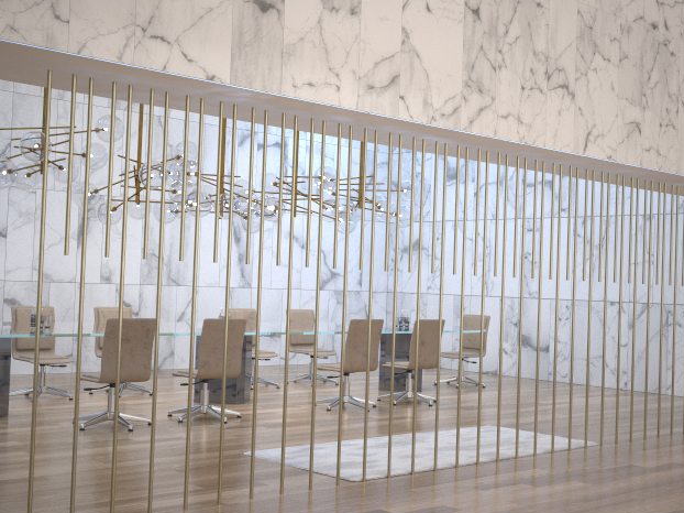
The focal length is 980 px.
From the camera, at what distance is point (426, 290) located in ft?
55.3

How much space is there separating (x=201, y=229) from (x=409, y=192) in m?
3.97

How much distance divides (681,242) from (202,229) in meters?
7.02

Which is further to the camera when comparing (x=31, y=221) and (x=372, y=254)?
(x=31, y=221)

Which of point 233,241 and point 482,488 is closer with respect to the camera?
point 482,488

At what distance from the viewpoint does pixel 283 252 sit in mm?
16049

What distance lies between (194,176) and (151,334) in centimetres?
213

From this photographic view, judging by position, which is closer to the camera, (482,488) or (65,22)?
(65,22)

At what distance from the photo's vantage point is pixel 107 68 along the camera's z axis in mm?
5405

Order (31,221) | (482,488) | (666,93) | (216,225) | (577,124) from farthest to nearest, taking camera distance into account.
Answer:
(31,221), (666,93), (577,124), (482,488), (216,225)

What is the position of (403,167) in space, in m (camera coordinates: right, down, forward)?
(1.09, -1.59, 17.44)

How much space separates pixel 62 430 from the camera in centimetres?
857

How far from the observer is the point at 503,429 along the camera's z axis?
30.8ft

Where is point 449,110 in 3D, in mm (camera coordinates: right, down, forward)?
(765, -1039, 6932)

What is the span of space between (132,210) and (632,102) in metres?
5.45

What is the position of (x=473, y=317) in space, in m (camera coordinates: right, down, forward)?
(1.89, 0.87, 13.94)

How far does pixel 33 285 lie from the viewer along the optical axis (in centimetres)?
1327

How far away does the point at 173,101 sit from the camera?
633cm

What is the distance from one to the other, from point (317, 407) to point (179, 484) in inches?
169

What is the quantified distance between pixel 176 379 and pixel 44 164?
8322mm

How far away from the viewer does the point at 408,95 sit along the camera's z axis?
666 cm

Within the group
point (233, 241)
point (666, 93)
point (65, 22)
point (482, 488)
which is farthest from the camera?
point (233, 241)

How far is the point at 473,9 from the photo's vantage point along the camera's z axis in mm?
7099
